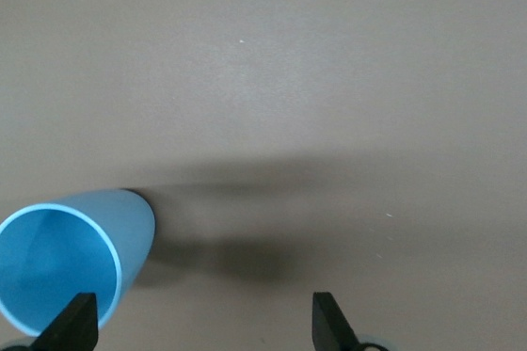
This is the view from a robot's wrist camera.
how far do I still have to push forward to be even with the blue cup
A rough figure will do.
Around 104 millimetres.

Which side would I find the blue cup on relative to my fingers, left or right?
Left.

